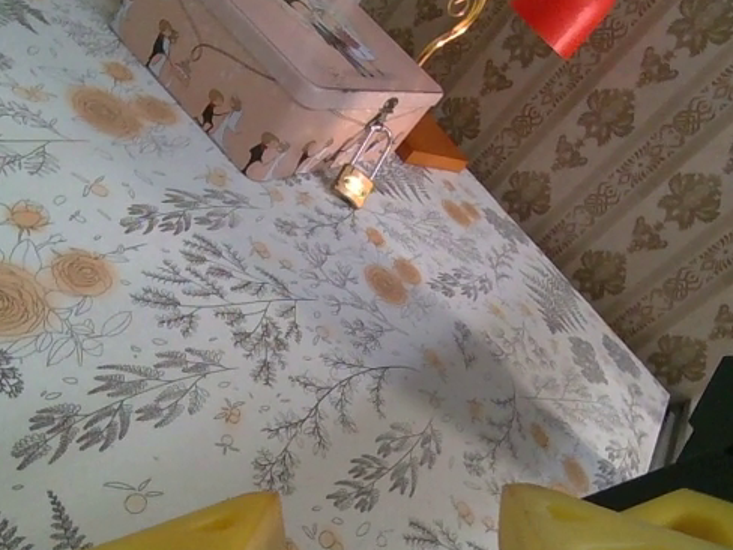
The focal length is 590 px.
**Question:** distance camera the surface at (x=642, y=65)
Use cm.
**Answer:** 68.1 centimeters

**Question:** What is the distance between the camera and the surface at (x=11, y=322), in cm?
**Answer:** 24.2 centimeters

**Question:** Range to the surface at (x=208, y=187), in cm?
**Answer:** 39.0 centimeters

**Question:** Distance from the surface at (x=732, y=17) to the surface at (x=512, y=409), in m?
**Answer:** 0.512 meters

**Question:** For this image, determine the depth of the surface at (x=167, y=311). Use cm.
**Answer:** 29.6 centimeters

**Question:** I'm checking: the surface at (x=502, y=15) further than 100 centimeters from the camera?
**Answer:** No

